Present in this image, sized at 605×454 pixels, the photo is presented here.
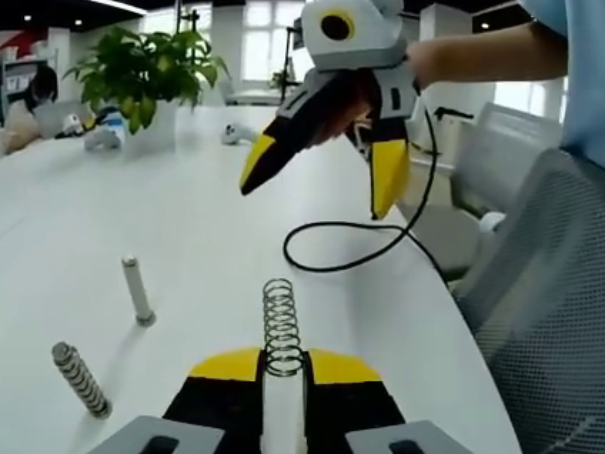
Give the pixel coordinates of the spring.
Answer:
(283,327)

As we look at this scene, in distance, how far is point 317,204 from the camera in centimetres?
43.0

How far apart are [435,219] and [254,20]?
17.181 ft

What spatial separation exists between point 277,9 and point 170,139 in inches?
209.03

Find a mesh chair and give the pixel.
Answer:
(582,327)

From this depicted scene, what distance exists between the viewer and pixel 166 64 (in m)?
0.551

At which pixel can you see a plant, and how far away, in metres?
[143, 73], 0.542 metres

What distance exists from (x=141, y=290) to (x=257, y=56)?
217.50 inches

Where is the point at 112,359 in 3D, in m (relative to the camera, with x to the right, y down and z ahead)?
(-0.132, 0.095, 0.166)

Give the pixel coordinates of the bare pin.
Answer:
(137, 290)

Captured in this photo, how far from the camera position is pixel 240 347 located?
0.197m

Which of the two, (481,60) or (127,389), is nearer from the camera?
(127,389)

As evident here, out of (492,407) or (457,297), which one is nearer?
(492,407)

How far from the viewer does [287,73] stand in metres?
2.708

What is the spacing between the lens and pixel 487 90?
384.9 cm

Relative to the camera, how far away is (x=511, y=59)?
0.235 meters

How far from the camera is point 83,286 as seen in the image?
0.224 m

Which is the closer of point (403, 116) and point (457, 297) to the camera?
point (403, 116)

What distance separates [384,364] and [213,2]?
6089 millimetres

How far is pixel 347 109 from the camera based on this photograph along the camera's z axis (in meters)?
0.255

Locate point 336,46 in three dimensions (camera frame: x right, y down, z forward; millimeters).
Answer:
(27, -139, 201)
